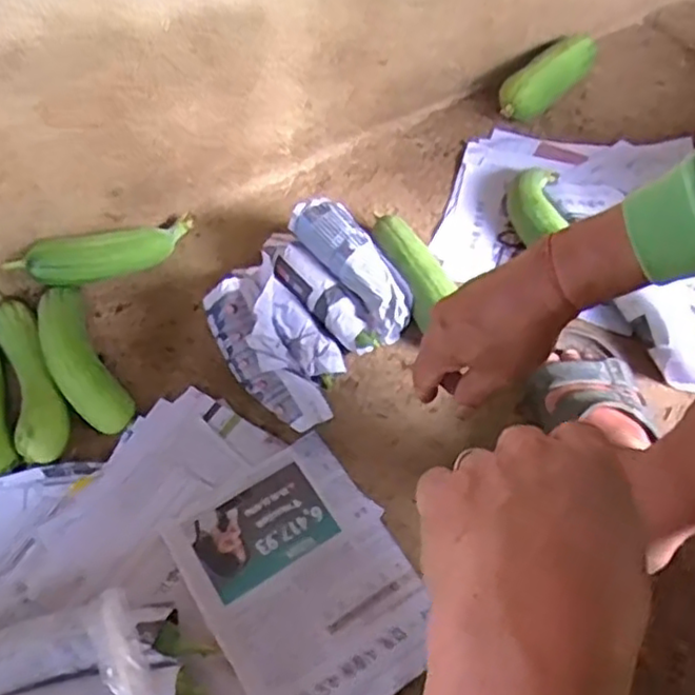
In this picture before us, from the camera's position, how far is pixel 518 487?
0.878ft

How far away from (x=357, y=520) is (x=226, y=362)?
236mm

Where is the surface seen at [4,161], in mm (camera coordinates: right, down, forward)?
(-373, -202, 778)

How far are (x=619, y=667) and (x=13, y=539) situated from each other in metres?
0.713

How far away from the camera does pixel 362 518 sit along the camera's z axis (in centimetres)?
76.4

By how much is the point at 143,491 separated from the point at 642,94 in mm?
900

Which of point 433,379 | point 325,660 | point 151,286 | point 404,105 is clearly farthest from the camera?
point 404,105

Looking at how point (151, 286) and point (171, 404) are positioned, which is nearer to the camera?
point (171, 404)

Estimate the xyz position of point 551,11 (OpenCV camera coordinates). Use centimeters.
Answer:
(30.2, -49.9, 106.1)

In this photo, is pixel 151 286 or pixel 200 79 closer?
pixel 200 79

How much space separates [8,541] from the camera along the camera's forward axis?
769mm

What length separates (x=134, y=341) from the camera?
2.916 feet

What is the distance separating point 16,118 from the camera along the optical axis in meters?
0.746

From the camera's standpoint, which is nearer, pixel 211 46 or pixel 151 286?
pixel 211 46

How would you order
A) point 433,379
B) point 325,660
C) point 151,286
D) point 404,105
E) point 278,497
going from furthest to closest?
1. point 404,105
2. point 151,286
3. point 278,497
4. point 325,660
5. point 433,379

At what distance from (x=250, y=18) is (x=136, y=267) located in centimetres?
32.4

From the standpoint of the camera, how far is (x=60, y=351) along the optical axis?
0.817 meters

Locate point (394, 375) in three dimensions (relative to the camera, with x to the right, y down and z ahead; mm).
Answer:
(56, 33, 850)

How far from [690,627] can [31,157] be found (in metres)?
0.852

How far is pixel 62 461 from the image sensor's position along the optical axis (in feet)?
2.625

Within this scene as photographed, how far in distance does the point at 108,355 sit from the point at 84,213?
18.0cm

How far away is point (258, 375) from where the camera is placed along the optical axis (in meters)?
0.807

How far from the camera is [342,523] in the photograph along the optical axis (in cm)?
76.4
